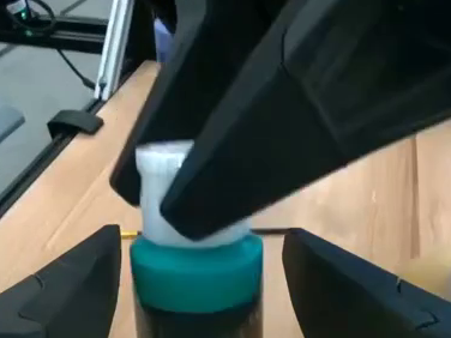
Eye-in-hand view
Operator: Quick one: is the gripper right or left of the white cap at x=160, y=157 in the frame?
[A] left
[B] right
Robot: [B] right
Operator: Would the teal paint bottle at x=197, y=278 come within reach after the fingertips travel 4 cm straight toward it?
[A] No
[B] Yes
Robot: [B] Yes
Operator: Which vertical direction in the frame moves the gripper away from the white cap at x=160, y=157?
[A] up
[B] down
Robot: [B] down
